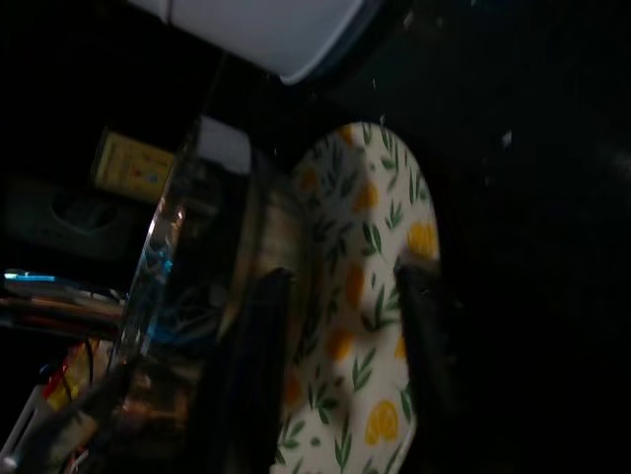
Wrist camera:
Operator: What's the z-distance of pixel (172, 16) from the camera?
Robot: ~10 in
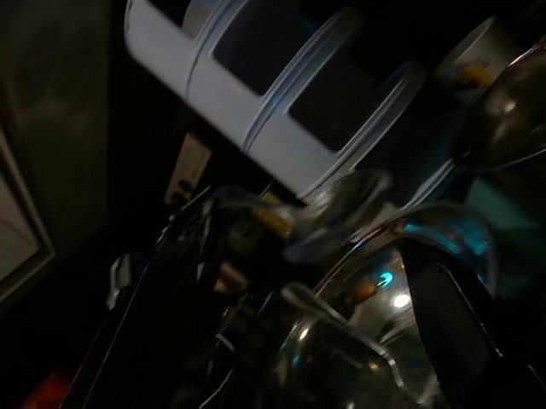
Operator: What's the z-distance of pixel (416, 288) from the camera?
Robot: ~4 in
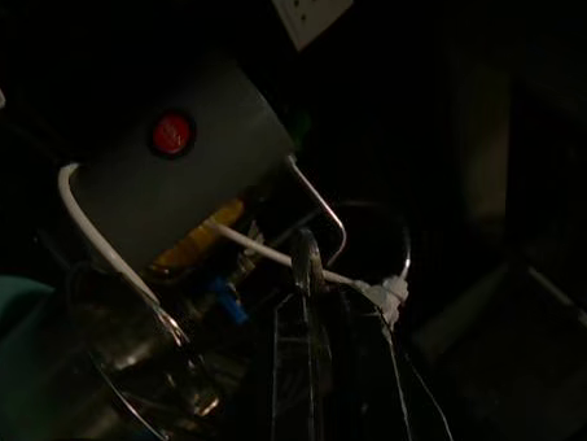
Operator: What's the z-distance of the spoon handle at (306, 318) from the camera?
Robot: ~4 in
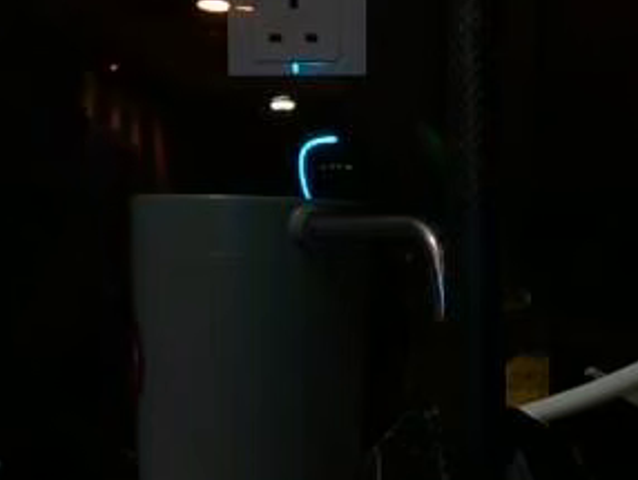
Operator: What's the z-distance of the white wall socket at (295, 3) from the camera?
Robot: ~21 in
